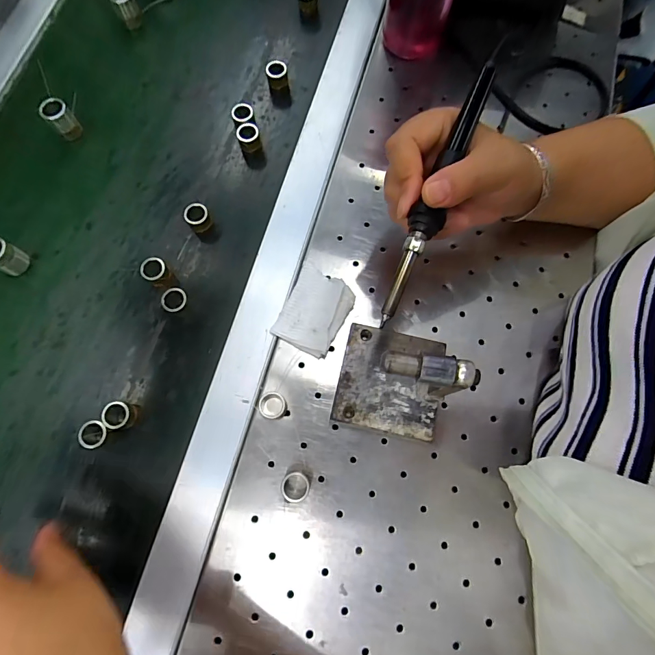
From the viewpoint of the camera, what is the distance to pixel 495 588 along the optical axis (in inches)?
11.30

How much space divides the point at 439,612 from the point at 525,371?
191 mm

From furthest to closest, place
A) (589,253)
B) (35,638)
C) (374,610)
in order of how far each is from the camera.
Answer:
(589,253)
(374,610)
(35,638)

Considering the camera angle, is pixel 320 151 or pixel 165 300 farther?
pixel 320 151

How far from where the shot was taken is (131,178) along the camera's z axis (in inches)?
14.90

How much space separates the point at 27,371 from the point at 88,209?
153 mm

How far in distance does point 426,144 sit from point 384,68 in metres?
0.228

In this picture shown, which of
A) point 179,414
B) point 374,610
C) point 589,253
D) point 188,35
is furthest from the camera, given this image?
point 188,35

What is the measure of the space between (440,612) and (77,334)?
0.354 m

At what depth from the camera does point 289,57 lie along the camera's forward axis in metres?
0.426

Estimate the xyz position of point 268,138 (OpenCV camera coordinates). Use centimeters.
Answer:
(-5.7, -18.5, 39.2)

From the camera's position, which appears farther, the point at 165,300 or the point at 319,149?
the point at 319,149

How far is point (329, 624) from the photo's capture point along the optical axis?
28.0 cm

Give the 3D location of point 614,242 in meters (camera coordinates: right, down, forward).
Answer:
(0.236, -0.070, 0.330)

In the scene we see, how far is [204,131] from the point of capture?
399mm

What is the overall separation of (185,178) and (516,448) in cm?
37.3

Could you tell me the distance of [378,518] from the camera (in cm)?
29.8

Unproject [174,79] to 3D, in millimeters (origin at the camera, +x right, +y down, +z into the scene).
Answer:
(-160, -260, 419)

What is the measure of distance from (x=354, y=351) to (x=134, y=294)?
197mm

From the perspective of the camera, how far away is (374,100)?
0.401m

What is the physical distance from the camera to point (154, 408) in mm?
326

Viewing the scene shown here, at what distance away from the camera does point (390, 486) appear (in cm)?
30.4

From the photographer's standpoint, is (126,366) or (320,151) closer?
(126,366)
